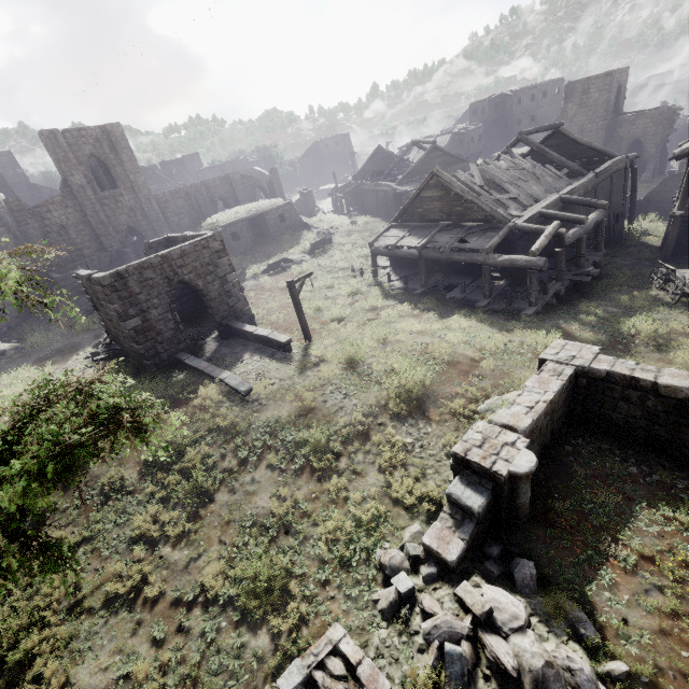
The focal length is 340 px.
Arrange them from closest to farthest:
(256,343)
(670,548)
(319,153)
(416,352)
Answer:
1. (670,548)
2. (416,352)
3. (256,343)
4. (319,153)

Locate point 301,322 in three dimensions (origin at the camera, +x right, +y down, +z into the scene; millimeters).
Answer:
(-2098, -1089, 17000)

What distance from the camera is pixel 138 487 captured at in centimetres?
1062

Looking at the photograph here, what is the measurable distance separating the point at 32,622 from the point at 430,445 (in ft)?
34.9

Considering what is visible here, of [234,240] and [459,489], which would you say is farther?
[234,240]

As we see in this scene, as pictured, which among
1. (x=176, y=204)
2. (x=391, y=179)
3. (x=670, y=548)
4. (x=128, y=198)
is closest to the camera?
(x=670, y=548)

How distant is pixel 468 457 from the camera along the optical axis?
7.99 metres

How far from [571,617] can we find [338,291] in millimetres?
20121

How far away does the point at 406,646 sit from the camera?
650cm

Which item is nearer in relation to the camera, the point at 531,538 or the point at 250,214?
the point at 531,538

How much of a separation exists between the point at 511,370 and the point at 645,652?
8580 mm

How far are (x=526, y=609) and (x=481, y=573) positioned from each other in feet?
3.14

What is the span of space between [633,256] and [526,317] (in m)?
12.7

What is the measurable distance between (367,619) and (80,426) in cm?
644

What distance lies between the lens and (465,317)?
17.7 metres

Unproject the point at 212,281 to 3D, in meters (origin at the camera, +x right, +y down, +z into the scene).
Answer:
(-6.78, -3.24, 17.72)

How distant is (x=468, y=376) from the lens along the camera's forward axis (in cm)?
1324

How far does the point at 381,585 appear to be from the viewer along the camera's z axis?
24.7ft

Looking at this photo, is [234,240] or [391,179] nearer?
[234,240]

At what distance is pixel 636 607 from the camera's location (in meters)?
6.64

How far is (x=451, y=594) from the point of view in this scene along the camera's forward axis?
6.87 metres

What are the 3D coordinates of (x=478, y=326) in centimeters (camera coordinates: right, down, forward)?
(633, -84, 1628)

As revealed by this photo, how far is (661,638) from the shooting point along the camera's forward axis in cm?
619
